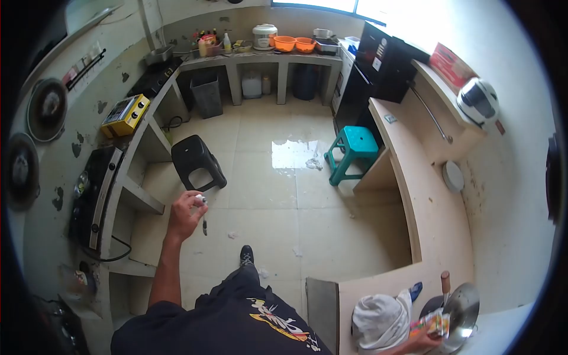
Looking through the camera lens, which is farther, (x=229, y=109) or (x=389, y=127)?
(x=229, y=109)

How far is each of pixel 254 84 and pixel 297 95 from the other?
57.7 centimetres

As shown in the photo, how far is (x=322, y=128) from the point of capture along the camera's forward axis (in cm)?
200.2

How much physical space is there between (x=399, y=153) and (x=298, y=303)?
1276 mm

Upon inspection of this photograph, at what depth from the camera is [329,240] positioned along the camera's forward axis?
1.41m

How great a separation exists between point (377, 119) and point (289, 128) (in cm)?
104.9

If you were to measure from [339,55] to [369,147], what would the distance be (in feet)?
4.10

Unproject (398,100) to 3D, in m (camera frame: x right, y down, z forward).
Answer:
(0.943, -0.652, 1.183)

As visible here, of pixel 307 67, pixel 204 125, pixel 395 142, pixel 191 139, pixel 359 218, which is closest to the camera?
pixel 395 142

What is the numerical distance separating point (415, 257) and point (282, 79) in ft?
6.68

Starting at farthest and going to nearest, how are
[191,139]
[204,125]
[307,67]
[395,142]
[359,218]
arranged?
[204,125], [307,67], [359,218], [191,139], [395,142]

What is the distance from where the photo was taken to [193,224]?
0.37 meters

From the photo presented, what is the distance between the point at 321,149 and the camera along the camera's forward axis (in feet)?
6.09

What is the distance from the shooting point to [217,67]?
1594 mm

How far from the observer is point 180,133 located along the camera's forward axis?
5.984 ft

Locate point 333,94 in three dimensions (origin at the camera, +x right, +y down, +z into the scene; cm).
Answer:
(59.8, -102.5, 197.5)

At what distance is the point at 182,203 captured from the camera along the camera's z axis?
1.232ft

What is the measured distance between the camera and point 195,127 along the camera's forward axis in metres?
1.95

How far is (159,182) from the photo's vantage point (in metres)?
1.50

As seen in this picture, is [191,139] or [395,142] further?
[191,139]

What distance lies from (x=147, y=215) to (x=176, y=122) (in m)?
1.11

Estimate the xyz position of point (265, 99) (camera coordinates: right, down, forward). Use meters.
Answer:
(-0.254, -1.079, 2.281)
